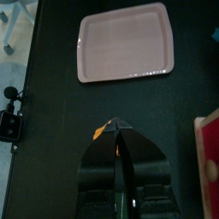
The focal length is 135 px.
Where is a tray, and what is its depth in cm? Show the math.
Position in the image: (124, 45)
Endpoints: (77, 49), (172, 36)
Size in the image = √((172 − 77)² + (49 − 36)²) = 96 px
True size ≈ 24.0 cm
Depth = focal length × true size ÷ size in the image = 135 × 24.0 ÷ 96 = 33.8 cm
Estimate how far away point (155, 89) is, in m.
0.295
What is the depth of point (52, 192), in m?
0.268
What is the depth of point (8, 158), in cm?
31.7
